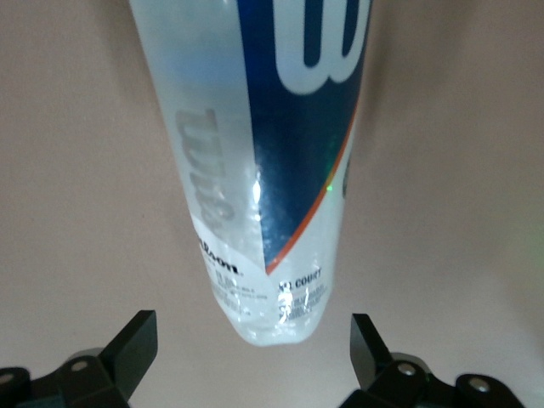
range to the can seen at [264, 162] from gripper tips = 98 mm.
